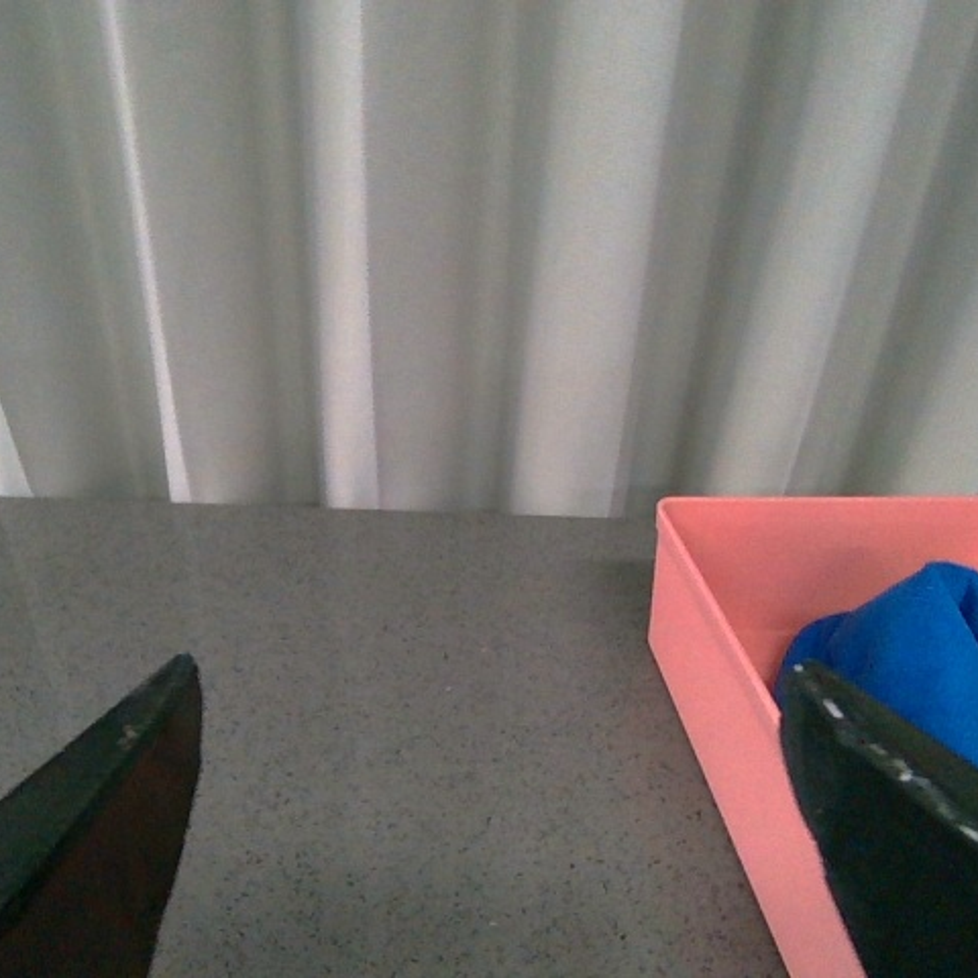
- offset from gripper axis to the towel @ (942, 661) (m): right 0.258 and down 0.202
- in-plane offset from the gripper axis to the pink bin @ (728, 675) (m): right 0.147 and down 0.203
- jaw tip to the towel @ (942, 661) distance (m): 0.401
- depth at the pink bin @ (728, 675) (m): 0.396
